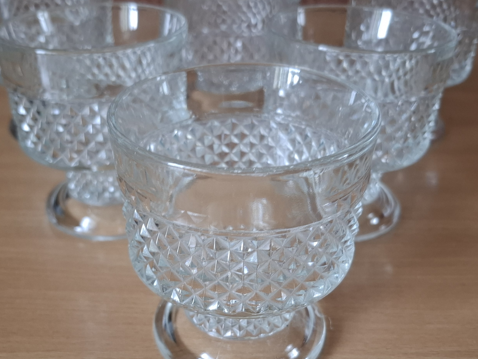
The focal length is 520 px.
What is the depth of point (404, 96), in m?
0.216
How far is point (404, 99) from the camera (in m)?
0.216
